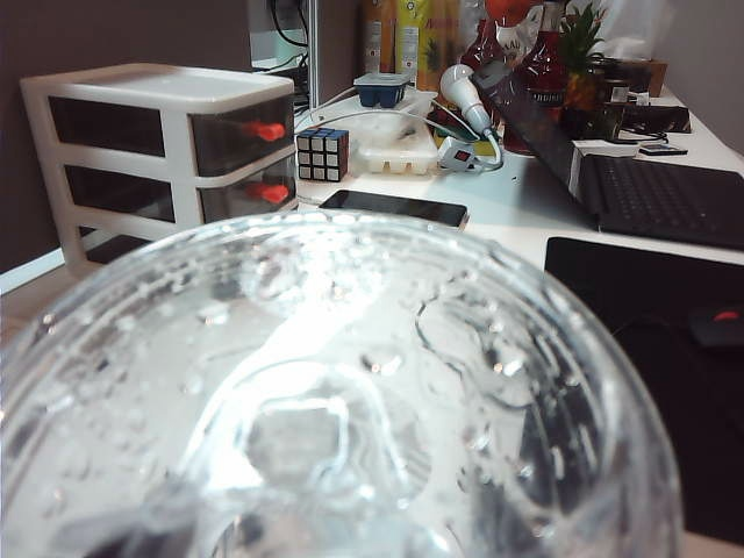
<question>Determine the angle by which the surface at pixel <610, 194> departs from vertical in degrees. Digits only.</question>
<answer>86</answer>
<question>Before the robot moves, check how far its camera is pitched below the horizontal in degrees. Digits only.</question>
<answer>31</answer>
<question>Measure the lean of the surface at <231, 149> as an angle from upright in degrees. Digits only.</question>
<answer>6</answer>
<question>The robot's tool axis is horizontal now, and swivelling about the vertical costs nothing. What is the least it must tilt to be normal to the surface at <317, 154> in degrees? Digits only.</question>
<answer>2</answer>
